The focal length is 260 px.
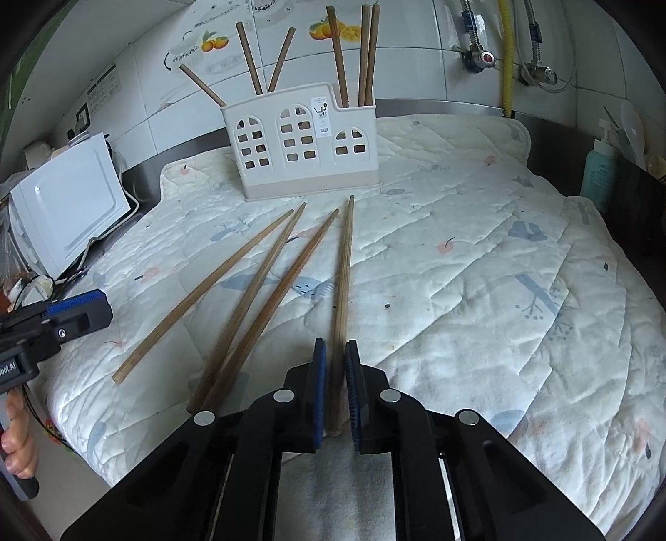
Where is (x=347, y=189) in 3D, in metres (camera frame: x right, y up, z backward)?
(0.020, 0.120, -0.312)

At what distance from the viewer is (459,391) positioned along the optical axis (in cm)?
10.3

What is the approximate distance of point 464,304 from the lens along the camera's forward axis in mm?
143

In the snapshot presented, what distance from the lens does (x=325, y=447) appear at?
95 mm

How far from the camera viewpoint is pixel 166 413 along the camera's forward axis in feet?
0.363

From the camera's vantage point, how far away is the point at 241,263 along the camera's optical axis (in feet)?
0.704

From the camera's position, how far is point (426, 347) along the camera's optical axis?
0.126 metres

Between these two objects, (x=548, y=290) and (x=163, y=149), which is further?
(x=163, y=149)

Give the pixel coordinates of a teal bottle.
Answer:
(597, 175)

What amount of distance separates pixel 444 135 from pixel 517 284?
34.2 centimetres

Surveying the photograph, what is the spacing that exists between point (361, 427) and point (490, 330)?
3.95 inches

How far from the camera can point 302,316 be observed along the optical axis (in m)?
0.158

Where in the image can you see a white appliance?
(71, 208)

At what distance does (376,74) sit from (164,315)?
0.481m

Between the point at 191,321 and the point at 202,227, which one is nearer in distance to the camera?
the point at 191,321

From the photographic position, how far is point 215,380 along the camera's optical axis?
12.7cm

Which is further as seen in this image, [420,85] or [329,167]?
[420,85]

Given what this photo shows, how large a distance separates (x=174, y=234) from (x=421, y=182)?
0.342m

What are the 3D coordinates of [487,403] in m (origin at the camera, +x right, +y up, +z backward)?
(0.073, -0.056, -0.095)
